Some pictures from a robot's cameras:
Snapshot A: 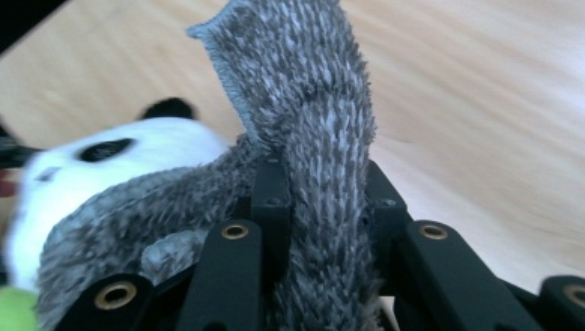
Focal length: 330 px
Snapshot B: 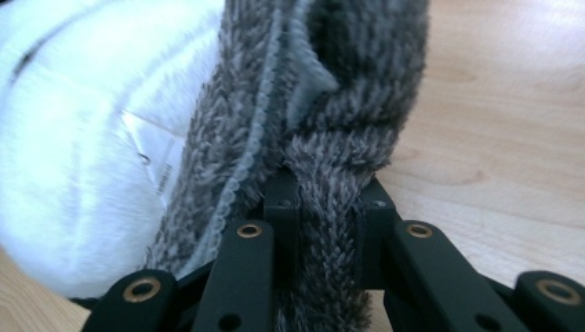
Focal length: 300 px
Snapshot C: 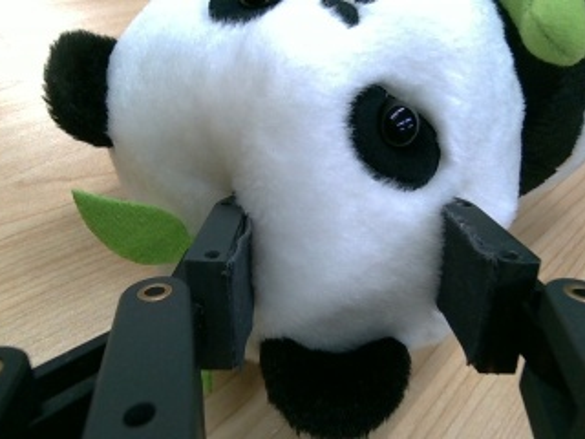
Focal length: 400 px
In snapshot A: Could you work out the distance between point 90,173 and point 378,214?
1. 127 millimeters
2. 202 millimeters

1

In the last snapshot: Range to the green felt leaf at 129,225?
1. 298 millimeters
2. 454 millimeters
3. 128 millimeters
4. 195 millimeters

3

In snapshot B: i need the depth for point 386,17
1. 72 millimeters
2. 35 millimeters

1

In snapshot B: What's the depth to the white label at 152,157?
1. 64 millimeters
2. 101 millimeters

2

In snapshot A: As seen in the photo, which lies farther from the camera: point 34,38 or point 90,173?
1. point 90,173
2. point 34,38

2

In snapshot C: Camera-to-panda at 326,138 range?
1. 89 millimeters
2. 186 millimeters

1

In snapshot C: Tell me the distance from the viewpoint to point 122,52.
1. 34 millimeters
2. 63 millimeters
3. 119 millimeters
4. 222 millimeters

3

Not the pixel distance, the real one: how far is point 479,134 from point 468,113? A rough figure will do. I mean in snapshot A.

17 millimeters

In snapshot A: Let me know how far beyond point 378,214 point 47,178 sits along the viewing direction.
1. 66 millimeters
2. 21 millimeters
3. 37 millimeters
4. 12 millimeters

1

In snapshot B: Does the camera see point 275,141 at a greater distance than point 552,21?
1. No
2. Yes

1

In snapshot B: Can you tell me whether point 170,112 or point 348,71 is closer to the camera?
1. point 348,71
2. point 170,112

1

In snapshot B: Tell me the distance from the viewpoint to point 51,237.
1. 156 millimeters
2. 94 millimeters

2

